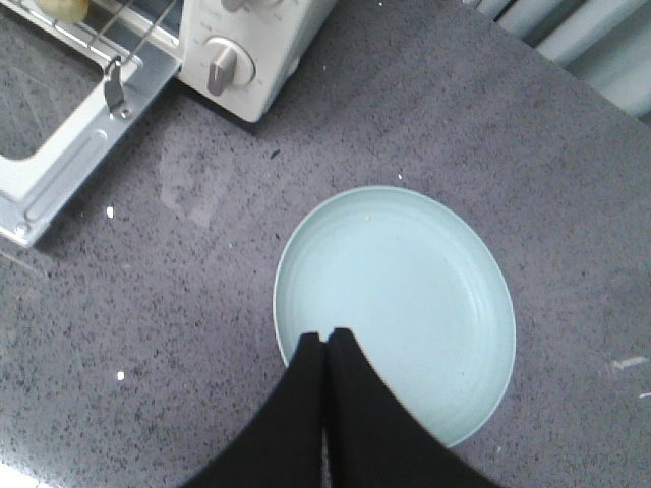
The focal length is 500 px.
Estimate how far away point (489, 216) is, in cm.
47.5
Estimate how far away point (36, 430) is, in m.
0.29
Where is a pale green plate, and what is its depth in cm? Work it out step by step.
Location: (380, 263)
Edges: (287, 244), (513, 360)
Apparent size = √((513 − 287)² + (360 − 244)²) = 254 px
True size ≈ 20.3 cm
Distance = focal length × true size / apparent size = 500 × 20.3 / 254 = 40.0 cm
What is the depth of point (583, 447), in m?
0.42
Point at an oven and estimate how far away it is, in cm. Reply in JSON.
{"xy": [234, 50], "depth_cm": 31.9}
